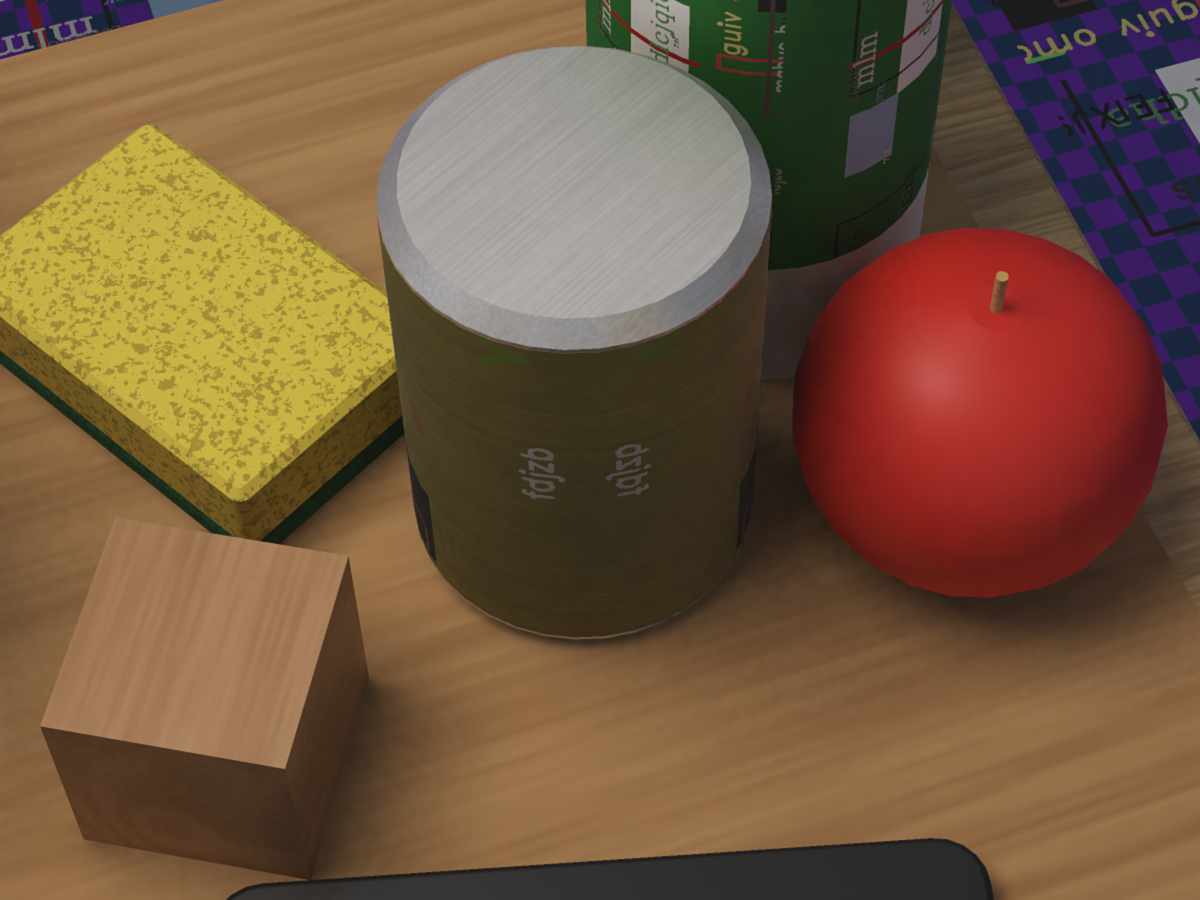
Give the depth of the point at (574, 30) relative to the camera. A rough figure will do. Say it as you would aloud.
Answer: sixty-seven centimetres
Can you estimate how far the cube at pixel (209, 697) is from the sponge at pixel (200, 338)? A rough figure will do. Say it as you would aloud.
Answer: ten centimetres
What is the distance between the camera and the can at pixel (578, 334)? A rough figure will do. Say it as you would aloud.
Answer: forty-eight centimetres
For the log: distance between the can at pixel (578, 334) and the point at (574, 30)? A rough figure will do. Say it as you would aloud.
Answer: twenty-one centimetres
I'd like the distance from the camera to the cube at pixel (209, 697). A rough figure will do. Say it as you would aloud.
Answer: fifty centimetres
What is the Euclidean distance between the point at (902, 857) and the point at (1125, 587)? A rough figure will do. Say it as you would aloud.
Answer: nine centimetres
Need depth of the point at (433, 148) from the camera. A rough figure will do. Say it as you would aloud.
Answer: fifty centimetres
